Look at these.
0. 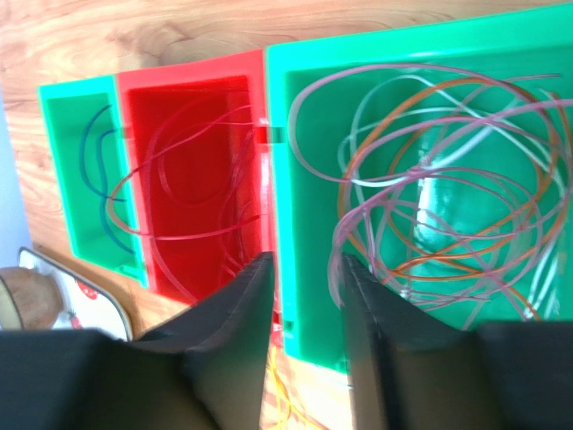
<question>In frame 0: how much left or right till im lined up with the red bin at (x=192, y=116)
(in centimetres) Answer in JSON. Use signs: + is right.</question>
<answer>{"right_cm": -7.8}</answer>
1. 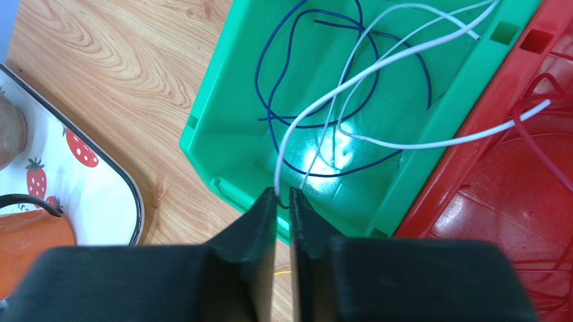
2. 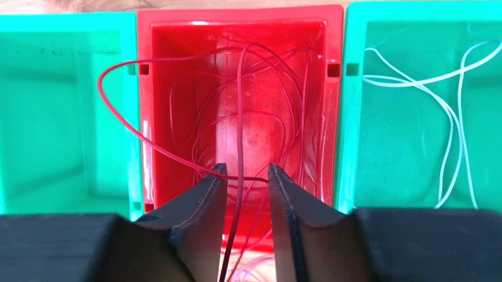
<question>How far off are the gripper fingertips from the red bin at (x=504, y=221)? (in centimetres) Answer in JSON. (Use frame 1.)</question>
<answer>{"estimate_cm": 13.2}</answer>
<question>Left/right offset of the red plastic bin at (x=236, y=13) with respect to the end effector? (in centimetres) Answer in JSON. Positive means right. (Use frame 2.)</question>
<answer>{"right_cm": -0.6}</answer>
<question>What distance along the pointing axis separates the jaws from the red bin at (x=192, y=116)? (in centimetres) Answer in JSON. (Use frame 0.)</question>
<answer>{"estimate_cm": 13.2}</answer>
